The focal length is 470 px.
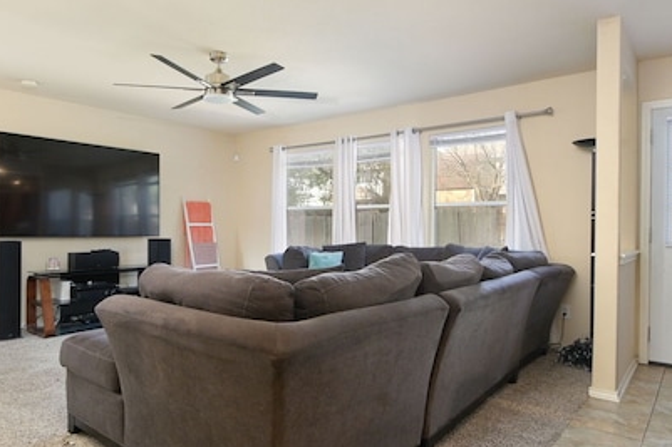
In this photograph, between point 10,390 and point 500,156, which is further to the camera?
point 500,156

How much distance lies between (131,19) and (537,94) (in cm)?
354

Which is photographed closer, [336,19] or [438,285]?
[438,285]

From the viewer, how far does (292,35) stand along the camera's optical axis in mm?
3302

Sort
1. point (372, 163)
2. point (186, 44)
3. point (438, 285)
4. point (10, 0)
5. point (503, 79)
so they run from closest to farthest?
point (438, 285)
point (10, 0)
point (186, 44)
point (503, 79)
point (372, 163)

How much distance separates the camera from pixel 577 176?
14.3ft

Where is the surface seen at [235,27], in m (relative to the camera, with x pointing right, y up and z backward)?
(-0.69, 1.33, -3.13)

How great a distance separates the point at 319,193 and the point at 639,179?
3.36m

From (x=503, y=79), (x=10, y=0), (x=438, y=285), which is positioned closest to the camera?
(x=438, y=285)

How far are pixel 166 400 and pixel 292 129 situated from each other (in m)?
4.89

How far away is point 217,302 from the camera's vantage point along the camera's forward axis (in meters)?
1.60

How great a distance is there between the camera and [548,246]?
4.49m

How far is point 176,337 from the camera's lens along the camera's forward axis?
1545mm

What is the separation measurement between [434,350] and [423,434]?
399 mm

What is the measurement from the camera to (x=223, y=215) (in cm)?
665

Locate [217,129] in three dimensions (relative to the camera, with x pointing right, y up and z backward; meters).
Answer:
(-1.67, 1.30, -6.37)

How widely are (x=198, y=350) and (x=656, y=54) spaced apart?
4.09 meters

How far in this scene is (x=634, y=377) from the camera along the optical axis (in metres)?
3.62

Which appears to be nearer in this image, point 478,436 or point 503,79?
point 478,436

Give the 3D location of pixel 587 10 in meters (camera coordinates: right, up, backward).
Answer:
(1.53, 1.32, -3.09)

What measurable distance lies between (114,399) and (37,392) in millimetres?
1291

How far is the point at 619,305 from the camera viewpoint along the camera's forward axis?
3.22 m

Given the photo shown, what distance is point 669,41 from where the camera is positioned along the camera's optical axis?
360cm
